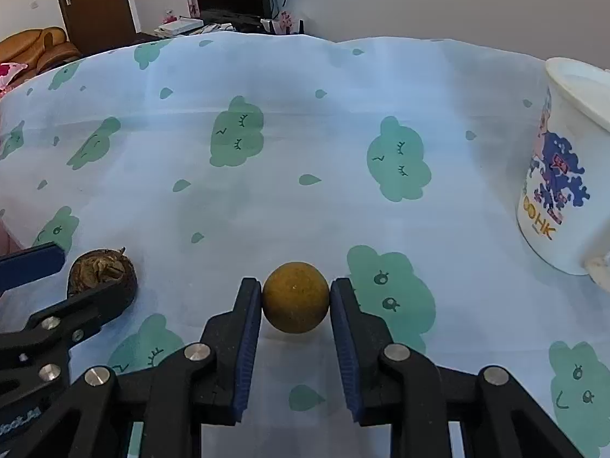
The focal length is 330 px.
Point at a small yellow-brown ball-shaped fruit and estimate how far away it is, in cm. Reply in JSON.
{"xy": [294, 297], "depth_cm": 11.5}
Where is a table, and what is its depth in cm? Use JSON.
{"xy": [290, 164], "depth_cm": 22.6}
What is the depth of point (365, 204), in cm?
19.3
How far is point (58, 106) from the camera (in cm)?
29.9
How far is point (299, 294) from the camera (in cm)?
11.6
